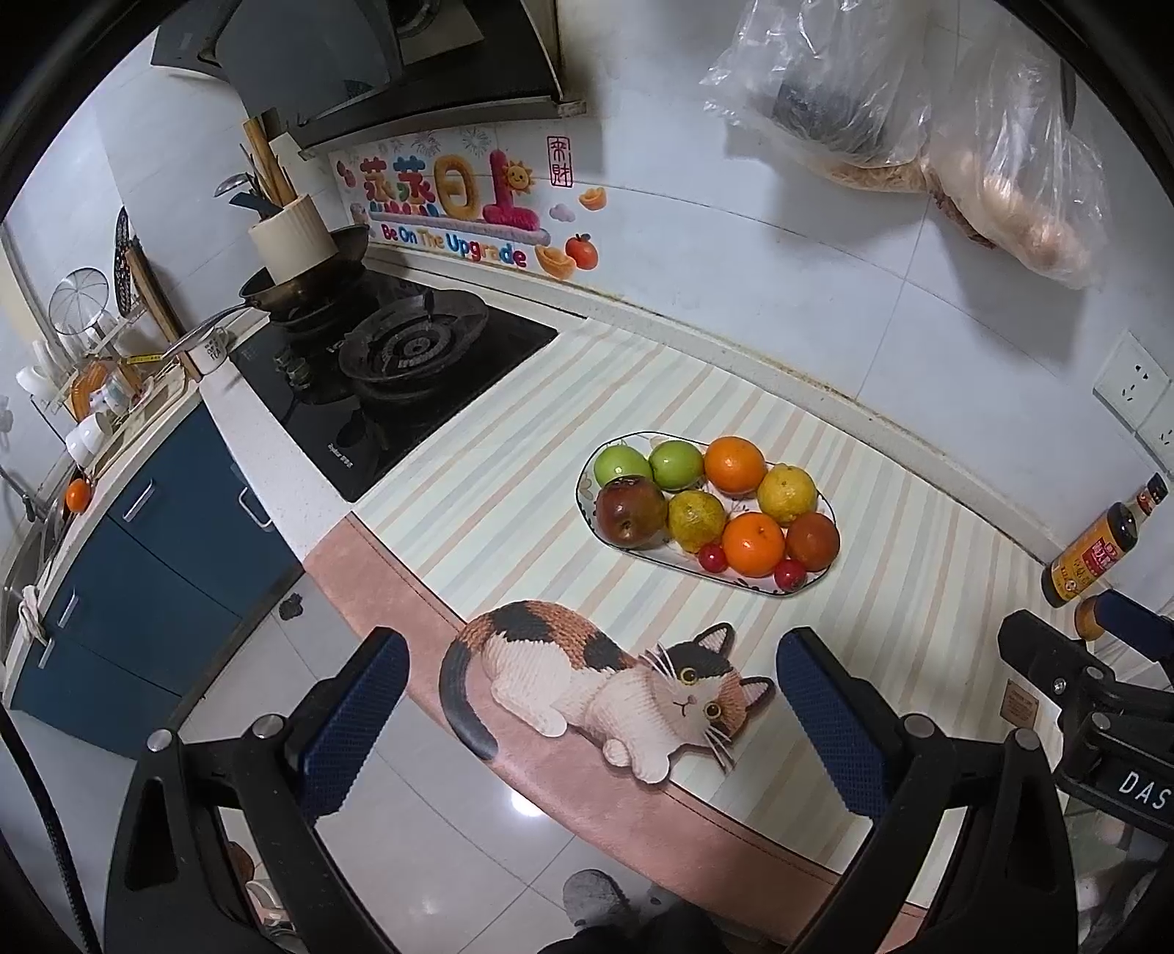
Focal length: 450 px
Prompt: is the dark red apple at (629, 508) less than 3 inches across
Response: Yes

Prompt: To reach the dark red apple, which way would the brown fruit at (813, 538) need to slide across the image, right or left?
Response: Left

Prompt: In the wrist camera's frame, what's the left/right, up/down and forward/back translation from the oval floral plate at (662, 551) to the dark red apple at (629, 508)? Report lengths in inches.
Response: Left 1.4 inches, up 1.7 inches and back 1.6 inches

